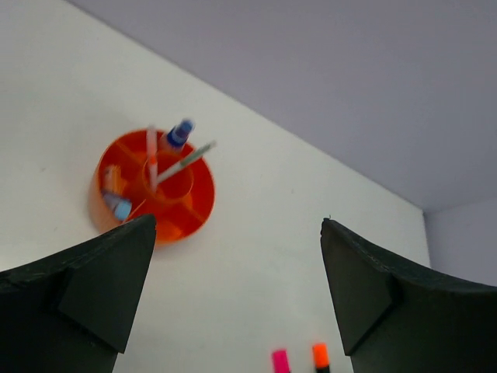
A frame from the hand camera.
Question: How wide should I open the fingers to get around the blue marker seen at (179, 134) (millimetres)?
Answer: ~23 mm.

Question: What's the depth to the blue marker seen at (179, 134) (millimetres)?
Answer: ~356 mm.

Question: please estimate depth for the grey pencil seen at (186, 158)
Answer in millimetres.
Answer: ~364 mm.

Question: how far is the small blue-capped bottle seen at (119, 207) from the thin orange pen seen at (152, 155) in real life
Answer in millimetres.
Answer: ~69 mm.

